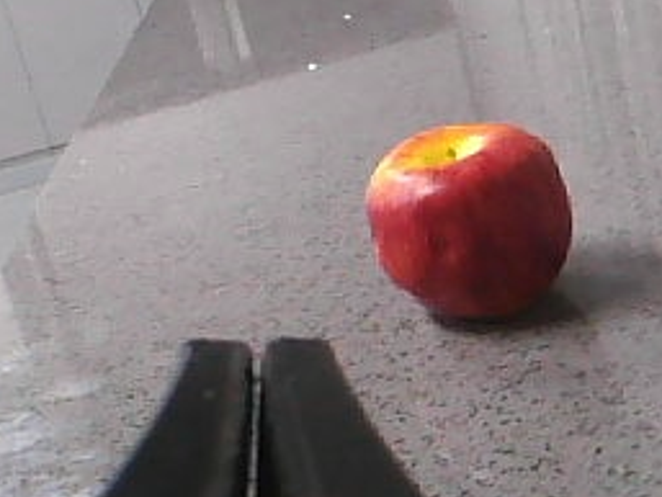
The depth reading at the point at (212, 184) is 70.8 centimetres.
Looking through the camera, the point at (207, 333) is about 51.9 centimetres away.
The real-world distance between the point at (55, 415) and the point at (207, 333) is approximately 7.0 centimetres.
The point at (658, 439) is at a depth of 37.1 centimetres.
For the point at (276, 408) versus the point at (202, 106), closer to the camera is the point at (276, 408).
